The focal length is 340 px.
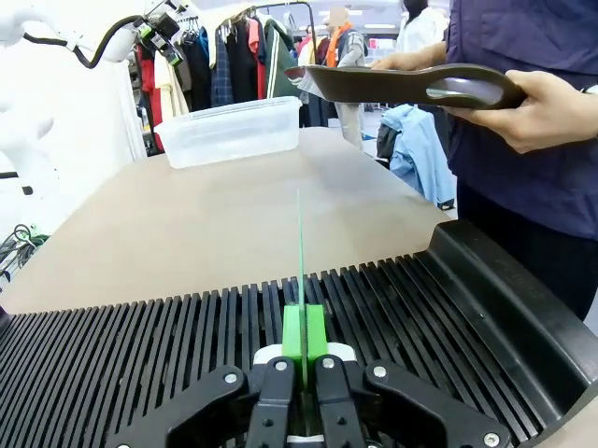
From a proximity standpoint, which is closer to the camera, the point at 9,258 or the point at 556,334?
the point at 556,334

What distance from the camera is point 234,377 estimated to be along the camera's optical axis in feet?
0.32

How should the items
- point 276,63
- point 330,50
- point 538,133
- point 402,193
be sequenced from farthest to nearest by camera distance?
point 330,50, point 276,63, point 402,193, point 538,133

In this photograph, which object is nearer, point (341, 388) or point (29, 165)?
point (341, 388)

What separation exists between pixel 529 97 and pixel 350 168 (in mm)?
343

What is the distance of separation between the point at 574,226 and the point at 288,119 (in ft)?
1.84

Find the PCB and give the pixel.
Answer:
(301,266)

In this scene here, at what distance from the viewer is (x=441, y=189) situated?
188.8 cm

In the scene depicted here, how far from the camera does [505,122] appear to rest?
261 millimetres

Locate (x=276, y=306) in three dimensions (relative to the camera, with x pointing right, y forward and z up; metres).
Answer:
(-0.018, 0.246, -0.055)

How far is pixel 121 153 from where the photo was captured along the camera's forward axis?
5.765 feet

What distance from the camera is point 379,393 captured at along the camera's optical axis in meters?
0.09

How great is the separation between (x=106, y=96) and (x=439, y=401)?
2.04m

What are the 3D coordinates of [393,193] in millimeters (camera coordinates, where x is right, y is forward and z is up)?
(127, 445, 53)

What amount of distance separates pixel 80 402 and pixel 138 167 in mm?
749

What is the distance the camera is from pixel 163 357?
206mm

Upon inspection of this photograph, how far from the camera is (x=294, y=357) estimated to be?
0.11m

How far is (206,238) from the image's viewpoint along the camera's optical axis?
38.2 centimetres
